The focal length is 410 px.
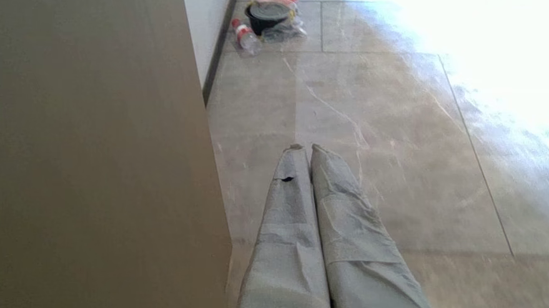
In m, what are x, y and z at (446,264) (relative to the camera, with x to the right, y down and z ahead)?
(0.362, 0.233, 0.847)

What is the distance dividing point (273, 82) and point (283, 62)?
12.5 cm

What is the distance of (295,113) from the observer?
1.229m

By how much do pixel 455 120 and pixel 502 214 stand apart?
13.54 inches

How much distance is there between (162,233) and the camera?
1.065 feet

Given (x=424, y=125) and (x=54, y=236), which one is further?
(x=424, y=125)

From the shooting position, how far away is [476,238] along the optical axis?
88.9cm

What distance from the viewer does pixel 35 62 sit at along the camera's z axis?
0.162 meters

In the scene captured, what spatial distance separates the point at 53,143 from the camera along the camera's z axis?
172mm

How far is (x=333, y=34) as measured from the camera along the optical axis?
156.7 cm

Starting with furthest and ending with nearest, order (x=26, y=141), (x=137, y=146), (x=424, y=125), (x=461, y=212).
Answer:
(x=424, y=125)
(x=461, y=212)
(x=137, y=146)
(x=26, y=141)

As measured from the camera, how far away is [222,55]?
147.6cm

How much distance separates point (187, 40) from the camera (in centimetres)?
49.0

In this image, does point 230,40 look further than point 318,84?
Yes

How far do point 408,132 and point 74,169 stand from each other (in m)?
1.075

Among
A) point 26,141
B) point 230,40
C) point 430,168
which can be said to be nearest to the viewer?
point 26,141

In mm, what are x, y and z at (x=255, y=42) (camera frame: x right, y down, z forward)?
(-69, -395, 1475)

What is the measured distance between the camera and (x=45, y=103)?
0.549ft

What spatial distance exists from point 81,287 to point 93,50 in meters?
0.122

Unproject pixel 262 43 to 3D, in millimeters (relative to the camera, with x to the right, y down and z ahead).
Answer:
(-44, -403, 1529)

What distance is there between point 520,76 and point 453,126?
0.376m

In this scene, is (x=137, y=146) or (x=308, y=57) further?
(x=308, y=57)

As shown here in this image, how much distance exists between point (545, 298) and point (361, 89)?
0.759m
